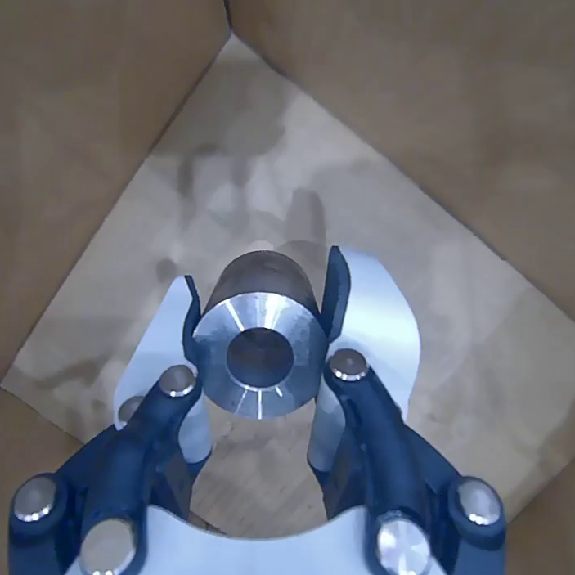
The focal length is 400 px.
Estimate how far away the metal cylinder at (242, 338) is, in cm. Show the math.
Actual size: about 3.4 cm
Edge pixels: (197, 346), (321, 324)
Size in pixels = sqrt((321 - 197)^2 + (346 - 324)^2) = 126 px
Depth = focal length * actual size / size in pixels = 400 * 3.4 / 126 = 10.8 cm
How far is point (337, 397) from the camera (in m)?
0.086
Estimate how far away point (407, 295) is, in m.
0.202
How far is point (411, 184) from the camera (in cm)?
19.2
